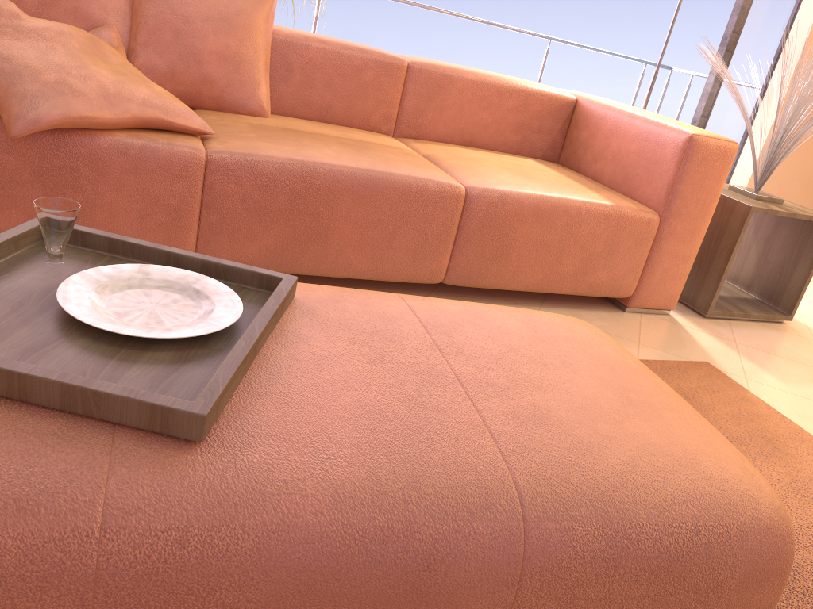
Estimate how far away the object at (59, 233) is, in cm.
102.3
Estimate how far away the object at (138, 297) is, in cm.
96.7
